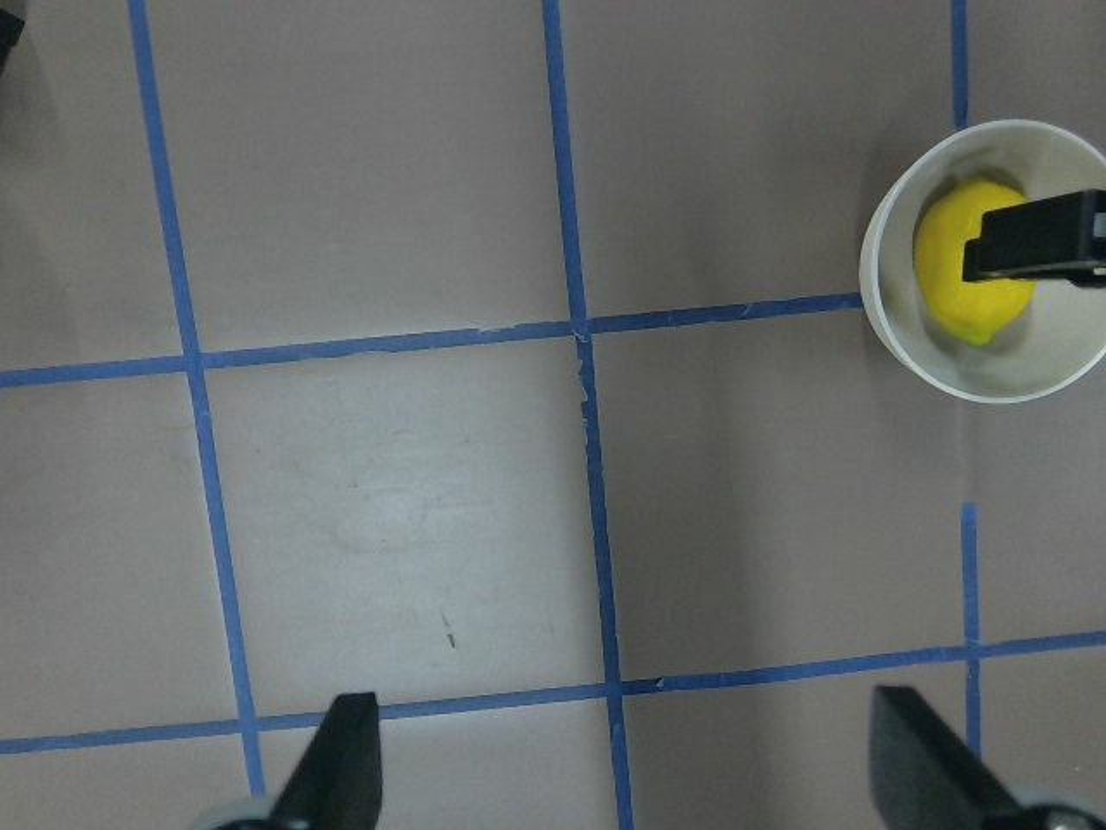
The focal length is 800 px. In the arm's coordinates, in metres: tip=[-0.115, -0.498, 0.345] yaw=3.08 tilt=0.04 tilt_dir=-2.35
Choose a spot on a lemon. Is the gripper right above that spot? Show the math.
Lemon: at (973, 312)
Spot straight below the gripper: (568, 461)
Error right in the image: about 0.233 m
Error up in the image: about 0.088 m
Image right, in the arm's axes = (cos(yaw), sin(yaw)) = (cos(3.08), sin(3.08)) = (-0.998, 0.062)
Image up, in the arm's axes = (-sin(yaw), cos(yaw)) = (-0.062, -0.998)
Move = error right * image right + error up * image up = 0.233 * (-0.998, 0.062) + 0.088 * (-0.062, -0.998) = (-0.238, -0.073) m
Target = tip + move = (-0.115, -0.498) + (-0.238, -0.073) = (-0.353, -0.571) m
Length of the move = sqrt((-0.238)^2 + (-0.073)^2) = 0.249 m
Lined up (within 0.02 m)? 0.249 >= 0.02, so no
